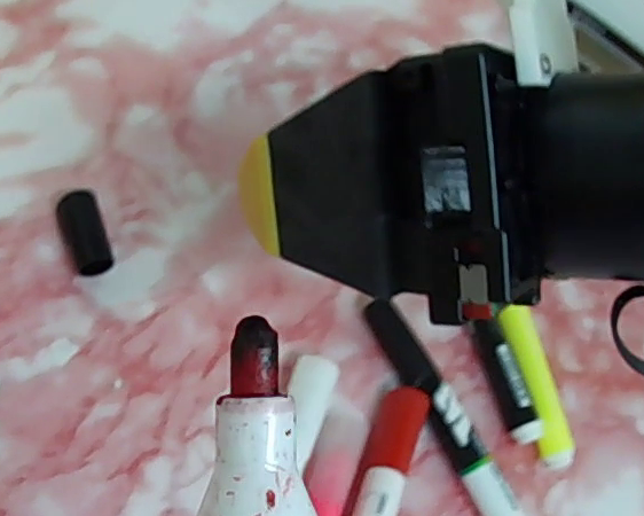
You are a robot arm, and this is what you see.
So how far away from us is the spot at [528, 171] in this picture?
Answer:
0.188m
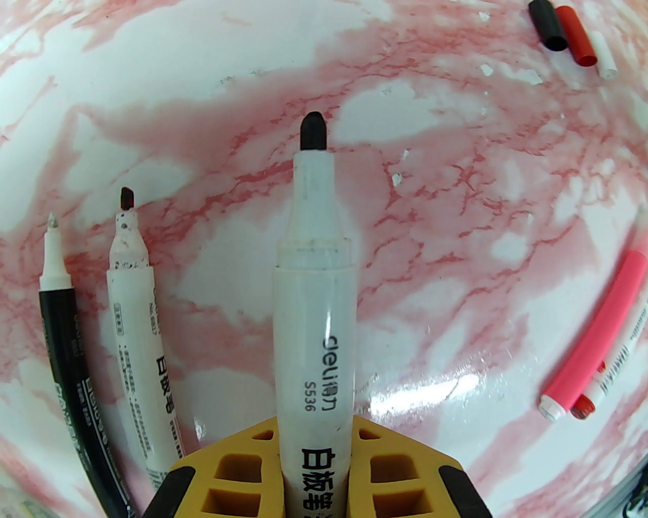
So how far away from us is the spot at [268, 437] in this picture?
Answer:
0.078m
